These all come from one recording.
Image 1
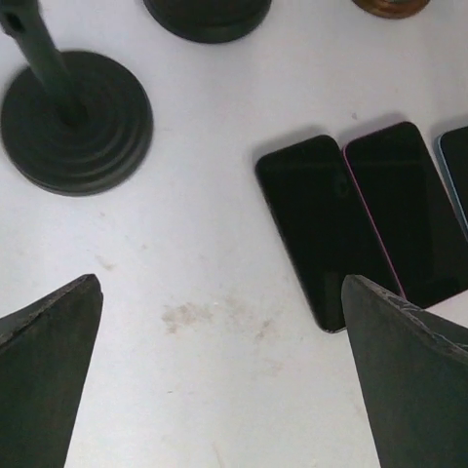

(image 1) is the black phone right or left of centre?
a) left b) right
b
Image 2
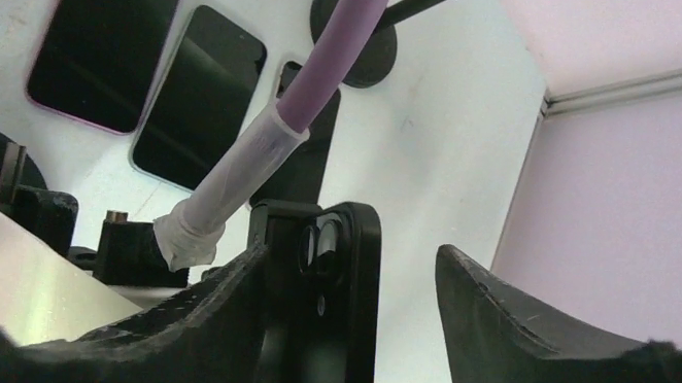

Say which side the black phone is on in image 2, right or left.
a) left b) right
a
